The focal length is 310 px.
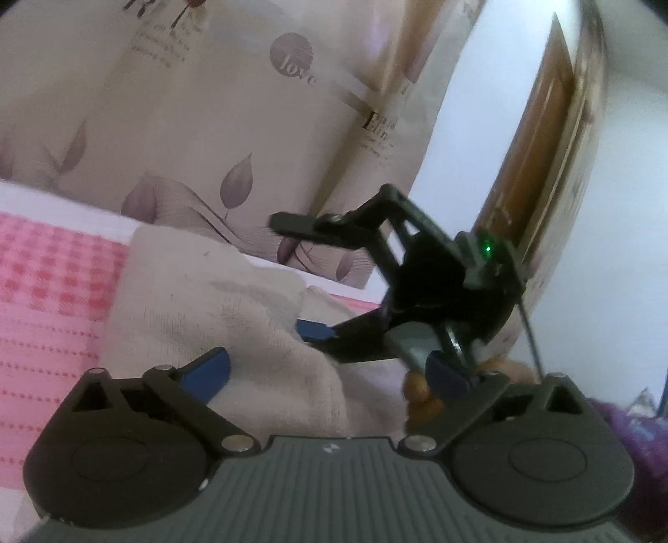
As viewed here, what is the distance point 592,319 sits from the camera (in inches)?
42.68

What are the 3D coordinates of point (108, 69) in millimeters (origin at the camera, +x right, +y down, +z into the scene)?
(-306, -283, 259)

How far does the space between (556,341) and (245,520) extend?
1.647 meters

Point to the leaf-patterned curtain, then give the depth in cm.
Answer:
(175,125), 36.4 cm

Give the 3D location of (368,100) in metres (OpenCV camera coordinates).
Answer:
(0.072, -0.346, 0.532)

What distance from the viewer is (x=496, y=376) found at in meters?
0.086

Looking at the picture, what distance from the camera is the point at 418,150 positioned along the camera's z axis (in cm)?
63.4

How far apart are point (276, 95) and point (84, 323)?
1.437 ft

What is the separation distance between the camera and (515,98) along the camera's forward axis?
85.1 centimetres

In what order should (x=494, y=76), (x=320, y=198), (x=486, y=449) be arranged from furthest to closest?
(x=494, y=76), (x=320, y=198), (x=486, y=449)

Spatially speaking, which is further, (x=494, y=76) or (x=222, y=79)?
(x=494, y=76)

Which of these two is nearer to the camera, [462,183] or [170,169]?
[170,169]

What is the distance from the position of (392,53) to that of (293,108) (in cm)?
24.5

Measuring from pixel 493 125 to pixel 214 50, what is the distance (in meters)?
0.880

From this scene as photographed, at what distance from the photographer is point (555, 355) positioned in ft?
3.909

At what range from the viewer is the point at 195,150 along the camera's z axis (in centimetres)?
40.2

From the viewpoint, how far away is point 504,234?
108.6 centimetres

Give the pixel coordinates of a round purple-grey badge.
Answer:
[291, 56]

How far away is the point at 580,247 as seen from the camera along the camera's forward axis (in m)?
1.151
